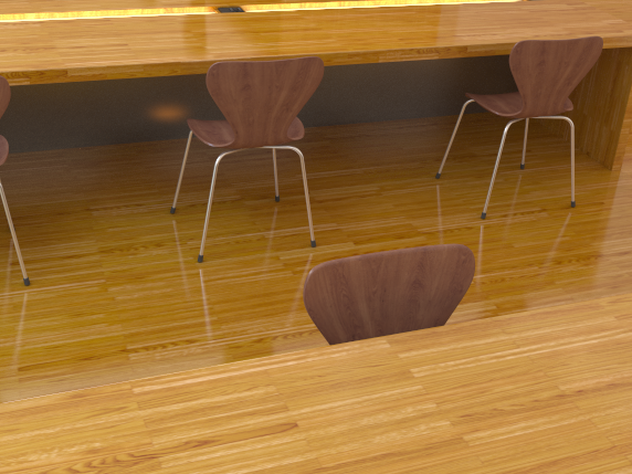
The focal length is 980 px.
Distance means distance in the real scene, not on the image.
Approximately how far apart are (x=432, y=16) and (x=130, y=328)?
72.8 inches

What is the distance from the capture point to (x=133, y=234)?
3.40 metres

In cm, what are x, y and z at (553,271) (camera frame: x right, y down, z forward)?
(82, 12, 340)

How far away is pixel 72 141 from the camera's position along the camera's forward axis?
3976 mm

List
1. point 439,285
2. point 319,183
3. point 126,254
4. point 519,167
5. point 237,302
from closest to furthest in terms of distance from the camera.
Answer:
point 439,285
point 237,302
point 126,254
point 319,183
point 519,167

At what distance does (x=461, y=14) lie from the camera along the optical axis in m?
3.97

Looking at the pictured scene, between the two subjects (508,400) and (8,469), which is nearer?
(8,469)

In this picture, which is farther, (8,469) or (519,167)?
(519,167)

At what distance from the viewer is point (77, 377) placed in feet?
8.81

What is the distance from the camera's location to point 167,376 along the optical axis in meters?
1.74

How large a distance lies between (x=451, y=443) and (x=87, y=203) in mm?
2254

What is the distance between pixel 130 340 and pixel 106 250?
0.54 metres

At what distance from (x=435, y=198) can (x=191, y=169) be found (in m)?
0.97

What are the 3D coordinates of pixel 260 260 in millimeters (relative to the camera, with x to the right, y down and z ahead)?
(-189, 78, 3314)

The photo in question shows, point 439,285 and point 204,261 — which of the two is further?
point 204,261

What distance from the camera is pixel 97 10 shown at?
365cm

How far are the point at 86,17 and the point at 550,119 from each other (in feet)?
7.13

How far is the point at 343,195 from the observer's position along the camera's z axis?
3800mm

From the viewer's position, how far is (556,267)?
343 centimetres

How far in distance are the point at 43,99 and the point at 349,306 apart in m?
2.27

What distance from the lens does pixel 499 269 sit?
3387 mm

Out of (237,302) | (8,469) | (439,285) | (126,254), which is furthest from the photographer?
(126,254)

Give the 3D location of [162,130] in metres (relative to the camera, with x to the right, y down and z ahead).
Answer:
(-0.65, -0.45, 4.11)
